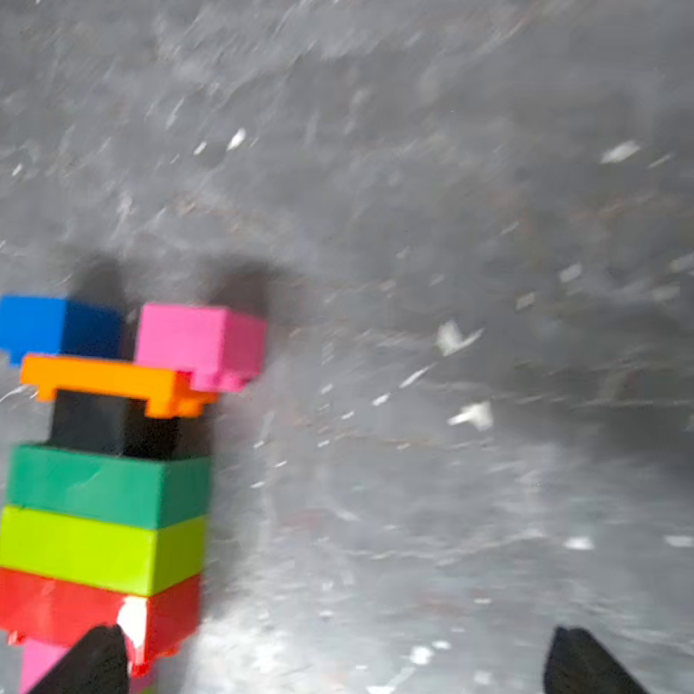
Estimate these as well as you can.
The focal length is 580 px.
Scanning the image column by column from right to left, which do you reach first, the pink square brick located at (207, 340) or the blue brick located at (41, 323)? The pink square brick.
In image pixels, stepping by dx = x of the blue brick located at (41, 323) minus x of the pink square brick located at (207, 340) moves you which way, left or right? Left.
